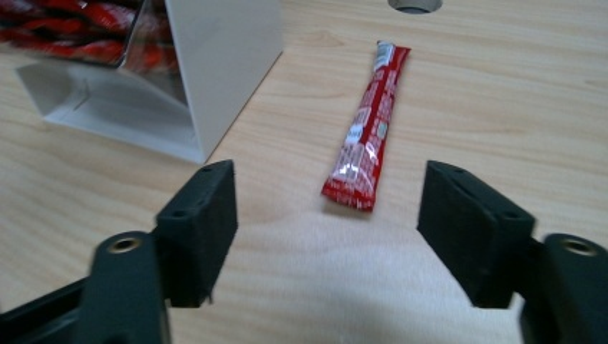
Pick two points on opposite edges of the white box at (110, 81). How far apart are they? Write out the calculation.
Actual span ≈ 15.8 cm
Opposite edges: (22, 81), (260, 81)
Apparent span = 260 − 22 = 238 px
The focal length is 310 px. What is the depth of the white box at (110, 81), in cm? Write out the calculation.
Distance = focal length × actual span / apparent span = 310 × 15.8 / 238 = 20.6 cm
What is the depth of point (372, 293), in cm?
13.9
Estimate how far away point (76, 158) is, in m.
0.20
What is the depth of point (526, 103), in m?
0.20
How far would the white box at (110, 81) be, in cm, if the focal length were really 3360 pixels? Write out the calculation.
Distance = focal length × actual span / apparent span = 3360 × 15.8 / 238 = 223.1 cm
